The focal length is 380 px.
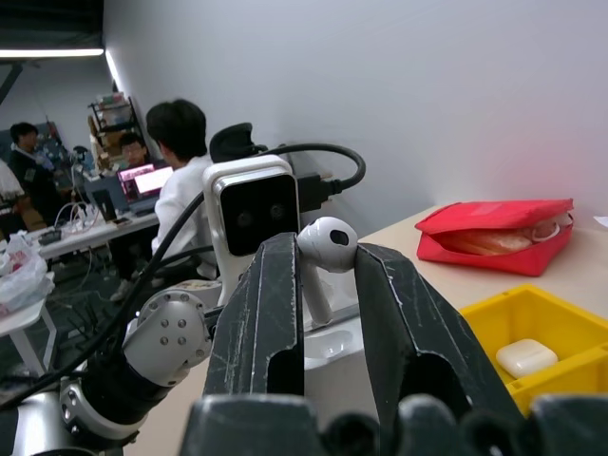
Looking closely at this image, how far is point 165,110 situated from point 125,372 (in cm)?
124.8

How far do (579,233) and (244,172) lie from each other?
0.714 metres

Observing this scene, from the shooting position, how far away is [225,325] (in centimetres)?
6.4

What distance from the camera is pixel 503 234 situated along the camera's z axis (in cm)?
60.9

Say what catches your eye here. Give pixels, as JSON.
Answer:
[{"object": "case", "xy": [333, 348]}]

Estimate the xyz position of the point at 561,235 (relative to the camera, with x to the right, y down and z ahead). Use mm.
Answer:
(425, 16, 601)

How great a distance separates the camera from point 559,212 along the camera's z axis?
0.604 meters

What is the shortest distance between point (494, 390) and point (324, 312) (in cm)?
5.9

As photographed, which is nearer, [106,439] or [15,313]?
[106,439]

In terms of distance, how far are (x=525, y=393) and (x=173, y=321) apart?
0.879ft

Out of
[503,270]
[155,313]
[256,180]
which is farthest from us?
[503,270]

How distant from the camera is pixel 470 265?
0.634 m

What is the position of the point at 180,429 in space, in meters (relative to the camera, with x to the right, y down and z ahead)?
(-0.132, 0.228, 0.413)

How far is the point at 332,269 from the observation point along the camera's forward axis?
97 millimetres

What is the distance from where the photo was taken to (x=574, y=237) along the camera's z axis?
2.173 ft

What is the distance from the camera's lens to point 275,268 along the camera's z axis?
0.248ft

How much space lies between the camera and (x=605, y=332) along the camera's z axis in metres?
0.330

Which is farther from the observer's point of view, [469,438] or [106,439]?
[106,439]
